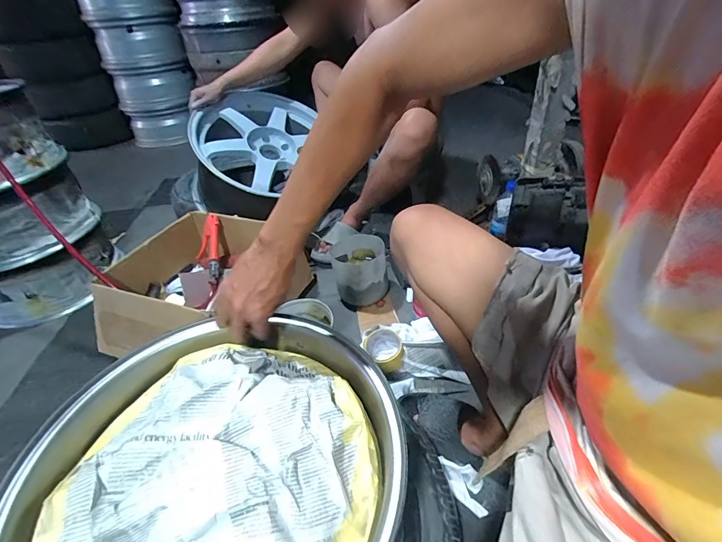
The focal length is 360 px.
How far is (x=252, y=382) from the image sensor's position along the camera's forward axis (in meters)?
0.449

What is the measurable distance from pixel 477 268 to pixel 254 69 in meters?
1.076

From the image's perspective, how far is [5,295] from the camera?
39.43 inches

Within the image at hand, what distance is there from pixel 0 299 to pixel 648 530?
1427 millimetres

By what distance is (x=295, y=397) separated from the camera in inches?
16.23

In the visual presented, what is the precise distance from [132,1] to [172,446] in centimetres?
256.4

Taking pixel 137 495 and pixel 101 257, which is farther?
pixel 101 257

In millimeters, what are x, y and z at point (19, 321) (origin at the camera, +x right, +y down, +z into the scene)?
(-991, 146, 1051)

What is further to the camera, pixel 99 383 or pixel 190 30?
pixel 190 30

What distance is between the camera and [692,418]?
191 mm

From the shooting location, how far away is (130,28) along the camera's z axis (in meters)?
2.055

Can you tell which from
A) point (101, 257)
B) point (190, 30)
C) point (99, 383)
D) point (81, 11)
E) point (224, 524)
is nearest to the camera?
point (224, 524)

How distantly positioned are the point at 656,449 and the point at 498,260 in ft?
1.032

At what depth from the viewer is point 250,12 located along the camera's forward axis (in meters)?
1.766

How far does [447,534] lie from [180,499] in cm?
33.5

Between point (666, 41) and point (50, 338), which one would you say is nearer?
point (666, 41)

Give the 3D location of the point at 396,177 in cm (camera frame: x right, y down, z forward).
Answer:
(9.1, -24.1, 93.0)

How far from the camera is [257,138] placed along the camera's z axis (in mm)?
1196

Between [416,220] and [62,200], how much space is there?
1058 millimetres

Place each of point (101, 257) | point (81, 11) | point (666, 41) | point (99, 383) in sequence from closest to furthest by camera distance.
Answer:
point (666, 41)
point (99, 383)
point (101, 257)
point (81, 11)

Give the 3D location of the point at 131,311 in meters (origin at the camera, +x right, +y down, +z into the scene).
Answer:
(-0.502, 0.088, 0.790)

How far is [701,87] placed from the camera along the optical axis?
167 millimetres

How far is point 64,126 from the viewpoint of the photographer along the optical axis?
207.1cm
